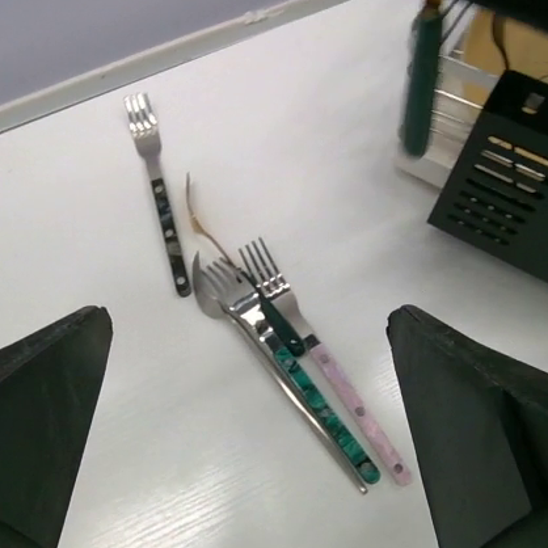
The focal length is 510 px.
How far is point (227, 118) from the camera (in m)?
0.509
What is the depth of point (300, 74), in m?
0.534
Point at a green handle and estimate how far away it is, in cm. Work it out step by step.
Pixel: (333, 424)
Edges: (278, 349), (376, 481)
Apparent size = √((376 - 278)² + (481 - 349)²) = 164 px
Real size ≈ 11.5 cm
Distance from the camera = focal length × real size / apparent size = 510 × 11.5 / 164 = 35.8 cm
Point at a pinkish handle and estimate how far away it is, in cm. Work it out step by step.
Pixel: (333, 374)
Edges: (315, 347), (407, 482)
Apparent size = √((407 - 315)² + (482 - 347)²) = 163 px
Real size ≈ 11.4 cm
Distance from the camera = focal length × real size / apparent size = 510 × 11.4 / 163 = 35.7 cm
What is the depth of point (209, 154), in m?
0.489
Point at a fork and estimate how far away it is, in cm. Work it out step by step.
Pixel: (260, 264)
Edges: (247, 244), (401, 485)
Apparent size = √((401 - 247)² + (485 - 244)²) = 286 px
Real size ≈ 22.1 cm
Distance from the camera = focal length × real size / apparent size = 510 × 22.1 / 286 = 39.4 cm
